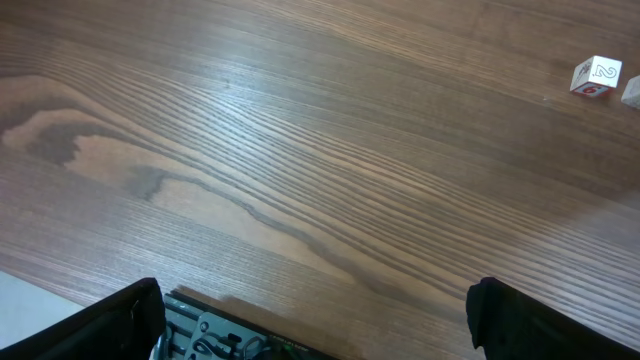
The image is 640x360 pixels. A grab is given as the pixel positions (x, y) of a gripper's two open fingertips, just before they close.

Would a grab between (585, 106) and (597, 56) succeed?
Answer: Yes

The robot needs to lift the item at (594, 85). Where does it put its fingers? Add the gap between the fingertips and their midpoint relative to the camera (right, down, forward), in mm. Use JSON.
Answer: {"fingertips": [[587, 55], [587, 106]], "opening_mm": 60, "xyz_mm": [304, -115, 368]}

